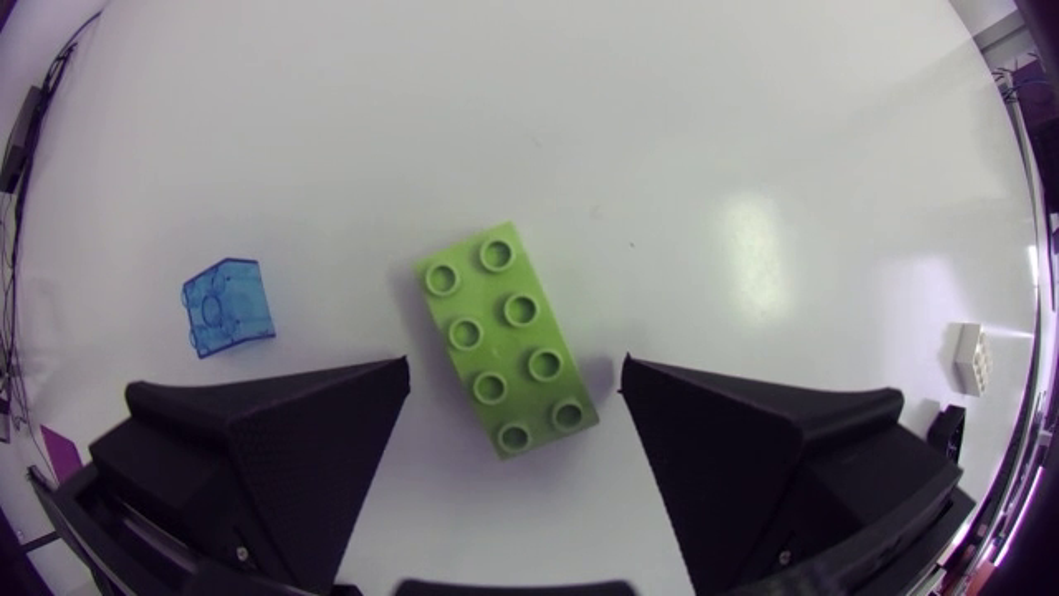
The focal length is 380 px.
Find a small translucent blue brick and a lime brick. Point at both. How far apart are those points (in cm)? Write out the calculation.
Small translucent blue brick: pixel (224, 307), depth ~ 10.5 cm
Lime brick: pixel (505, 338), depth ~ 9.9 cm
Gap across the image ~ 10.1 cm
Depth gap = 10.5 - 9.9 = 0.6 cm
Distance = sqrt(gap across the image**2 + depth gap**2) = sqrt(10.1**2 + 0.6**2) = 10.1 cm
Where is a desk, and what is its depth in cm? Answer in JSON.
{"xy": [712, 133], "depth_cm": 12.0}
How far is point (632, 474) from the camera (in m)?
0.12
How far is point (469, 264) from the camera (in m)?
0.10
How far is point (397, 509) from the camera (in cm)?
11.8
